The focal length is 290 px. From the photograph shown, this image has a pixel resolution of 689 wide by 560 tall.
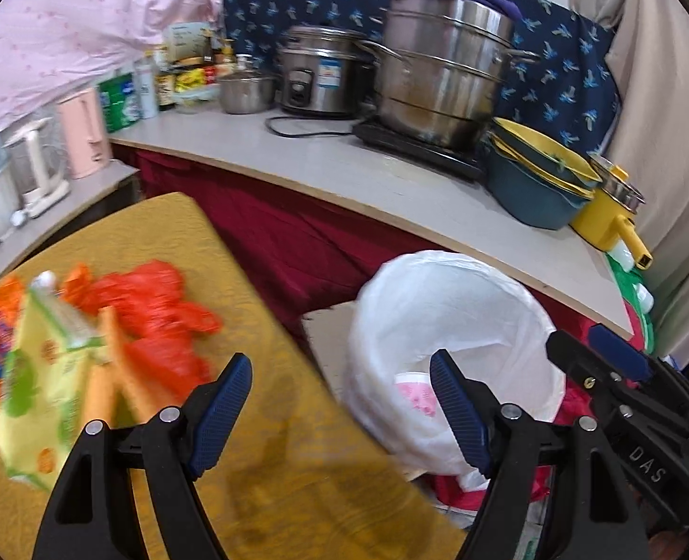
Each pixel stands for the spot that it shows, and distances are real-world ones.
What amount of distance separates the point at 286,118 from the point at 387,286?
574mm

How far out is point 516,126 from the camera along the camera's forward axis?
0.461 metres

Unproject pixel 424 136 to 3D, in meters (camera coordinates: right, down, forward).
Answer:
(0.158, -0.280, 0.505)

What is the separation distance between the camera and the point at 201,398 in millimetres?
79

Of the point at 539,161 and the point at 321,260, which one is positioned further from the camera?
the point at 321,260

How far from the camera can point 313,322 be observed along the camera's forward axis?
568 mm

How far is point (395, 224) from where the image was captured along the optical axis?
1.285 feet

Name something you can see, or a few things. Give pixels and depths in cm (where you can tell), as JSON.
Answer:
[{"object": "yellow table", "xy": [290, 489], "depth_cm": 17.4}, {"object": "yellow-green packet", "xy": [50, 374]}, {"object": "orange plastic bag", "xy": [157, 309], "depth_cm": 21.0}]

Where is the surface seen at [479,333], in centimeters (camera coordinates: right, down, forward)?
(19.9, 7.9, 39.3)

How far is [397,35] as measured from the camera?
38.6 cm

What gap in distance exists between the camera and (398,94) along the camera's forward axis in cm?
46.1

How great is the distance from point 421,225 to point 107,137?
86.8 centimetres

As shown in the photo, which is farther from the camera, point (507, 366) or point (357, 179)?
point (357, 179)

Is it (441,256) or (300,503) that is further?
(441,256)

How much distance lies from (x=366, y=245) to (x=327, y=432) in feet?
1.300

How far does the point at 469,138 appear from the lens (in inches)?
20.08

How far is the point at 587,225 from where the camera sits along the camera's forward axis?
441mm

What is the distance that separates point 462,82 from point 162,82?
3.000ft
